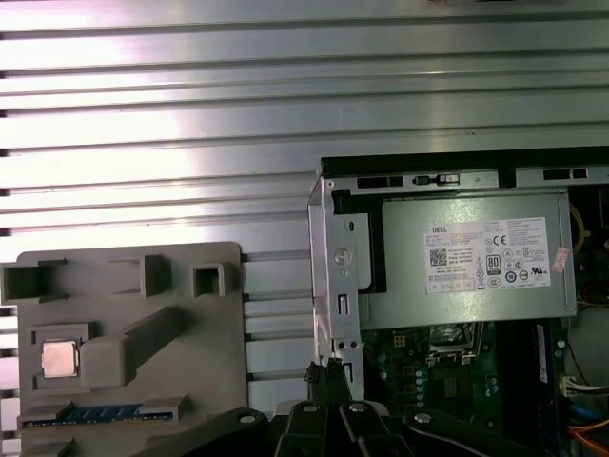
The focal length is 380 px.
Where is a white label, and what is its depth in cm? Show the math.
Pixel: (496, 254)
Edges: (426, 260), (548, 251)
Apparent span = √((548 − 426)² + (260 − 251)²) = 122 px
Actual span ≈ 7.7 cm
Depth = focal length × actual span ÷ apparent span = 380 × 7.7 ÷ 122 = 24.0 cm
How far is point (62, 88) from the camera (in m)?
0.381
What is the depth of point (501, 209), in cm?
22.9
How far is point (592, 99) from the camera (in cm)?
40.0
